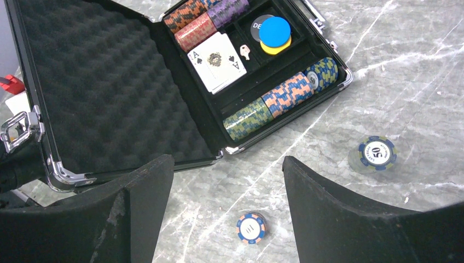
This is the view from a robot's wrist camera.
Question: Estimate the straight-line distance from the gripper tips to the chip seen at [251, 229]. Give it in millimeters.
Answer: 219 mm

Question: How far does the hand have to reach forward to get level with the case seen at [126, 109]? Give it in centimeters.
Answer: 11.9 cm

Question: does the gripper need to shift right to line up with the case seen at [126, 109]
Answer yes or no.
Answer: no

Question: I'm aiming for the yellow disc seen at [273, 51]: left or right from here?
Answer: right

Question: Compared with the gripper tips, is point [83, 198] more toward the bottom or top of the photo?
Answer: bottom

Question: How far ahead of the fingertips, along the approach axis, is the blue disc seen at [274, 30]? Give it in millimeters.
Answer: 288 mm

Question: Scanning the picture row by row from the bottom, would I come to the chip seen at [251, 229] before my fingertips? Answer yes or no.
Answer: yes

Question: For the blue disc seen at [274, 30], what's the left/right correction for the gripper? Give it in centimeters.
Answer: right: 6.7 cm

